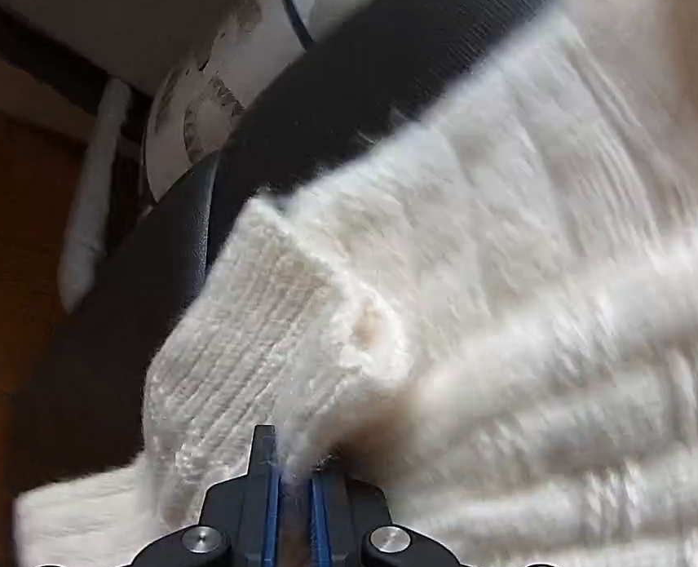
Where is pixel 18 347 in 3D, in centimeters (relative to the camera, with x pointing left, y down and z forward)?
(74.2, 14.1, 95.0)

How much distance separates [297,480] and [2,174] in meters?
1.309

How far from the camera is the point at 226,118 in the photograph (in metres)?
0.522

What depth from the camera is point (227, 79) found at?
1.699 ft

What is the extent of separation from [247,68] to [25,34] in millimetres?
602

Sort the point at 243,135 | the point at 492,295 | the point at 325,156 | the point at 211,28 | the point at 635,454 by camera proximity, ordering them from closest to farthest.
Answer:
the point at 635,454 < the point at 492,295 < the point at 325,156 < the point at 243,135 < the point at 211,28

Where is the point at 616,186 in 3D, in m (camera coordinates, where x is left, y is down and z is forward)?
(-0.061, -0.022, 0.100)

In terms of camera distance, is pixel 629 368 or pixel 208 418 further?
pixel 208 418

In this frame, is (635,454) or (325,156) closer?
(635,454)

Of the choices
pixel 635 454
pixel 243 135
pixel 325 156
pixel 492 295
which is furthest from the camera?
pixel 243 135

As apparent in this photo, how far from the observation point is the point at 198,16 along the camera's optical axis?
0.675m

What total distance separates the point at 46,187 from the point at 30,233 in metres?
0.145

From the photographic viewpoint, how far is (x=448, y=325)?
0.116m

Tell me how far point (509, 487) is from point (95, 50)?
0.917 meters

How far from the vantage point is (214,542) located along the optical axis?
2.84 inches

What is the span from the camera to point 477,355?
108 millimetres

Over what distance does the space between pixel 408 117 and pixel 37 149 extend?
1322mm

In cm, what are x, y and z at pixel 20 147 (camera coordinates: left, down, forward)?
(85.9, -37.8, 109.3)

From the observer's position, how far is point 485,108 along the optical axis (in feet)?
0.432

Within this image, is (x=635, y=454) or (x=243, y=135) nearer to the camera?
(x=635, y=454)

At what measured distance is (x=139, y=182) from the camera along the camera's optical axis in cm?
73.1

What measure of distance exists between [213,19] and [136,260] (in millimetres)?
526

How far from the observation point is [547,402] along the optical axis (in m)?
0.095
